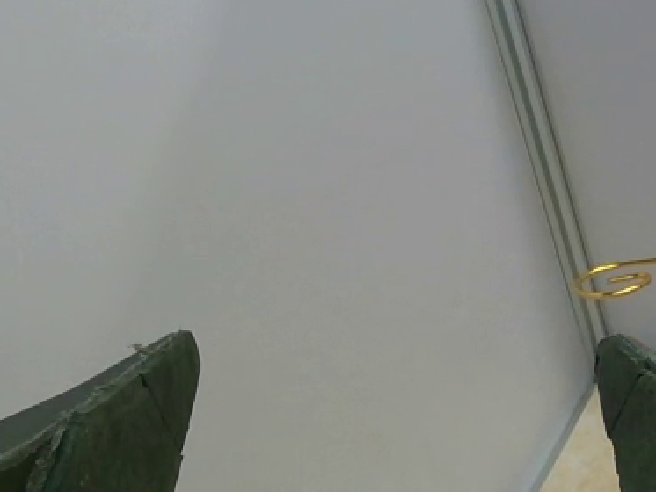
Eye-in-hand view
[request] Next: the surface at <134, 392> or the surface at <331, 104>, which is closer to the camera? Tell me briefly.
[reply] The surface at <134, 392> is closer.
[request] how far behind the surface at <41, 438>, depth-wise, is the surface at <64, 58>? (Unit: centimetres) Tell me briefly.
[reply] Around 31.5 cm deeper.
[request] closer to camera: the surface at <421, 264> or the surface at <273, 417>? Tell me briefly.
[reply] Should be the surface at <273, 417>.
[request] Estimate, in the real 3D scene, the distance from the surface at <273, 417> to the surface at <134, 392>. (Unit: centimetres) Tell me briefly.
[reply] Roughly 38.7 cm.
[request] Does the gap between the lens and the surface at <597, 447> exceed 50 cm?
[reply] Yes.
